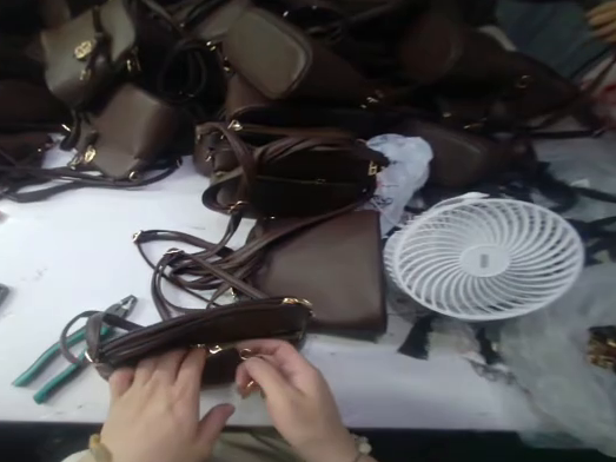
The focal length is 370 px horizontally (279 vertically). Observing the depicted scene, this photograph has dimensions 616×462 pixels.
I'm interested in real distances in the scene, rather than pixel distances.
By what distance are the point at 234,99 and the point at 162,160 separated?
6.60 inches

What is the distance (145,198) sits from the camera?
22.79 inches

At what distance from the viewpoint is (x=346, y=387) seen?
45.2 cm

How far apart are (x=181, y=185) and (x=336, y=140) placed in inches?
10.80

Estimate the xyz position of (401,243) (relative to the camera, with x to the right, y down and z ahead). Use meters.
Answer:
(0.089, 0.019, 0.437)

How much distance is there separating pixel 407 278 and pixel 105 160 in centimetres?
51.0

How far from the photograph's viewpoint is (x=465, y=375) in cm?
50.5

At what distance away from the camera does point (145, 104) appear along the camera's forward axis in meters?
0.537

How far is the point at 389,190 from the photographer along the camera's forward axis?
615 millimetres

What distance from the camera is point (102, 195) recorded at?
0.558 m

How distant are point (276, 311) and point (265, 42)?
46.5cm

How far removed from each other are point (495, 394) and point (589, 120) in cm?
68.5

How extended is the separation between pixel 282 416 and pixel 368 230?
0.312 meters

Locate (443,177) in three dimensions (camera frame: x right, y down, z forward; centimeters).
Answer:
(17.8, -9.7, 63.7)

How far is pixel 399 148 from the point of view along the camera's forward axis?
2.039 feet

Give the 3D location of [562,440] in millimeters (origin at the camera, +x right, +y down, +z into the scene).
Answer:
(252, 294, 465)

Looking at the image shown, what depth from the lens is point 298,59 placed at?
49.8 cm

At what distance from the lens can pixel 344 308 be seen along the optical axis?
449 mm
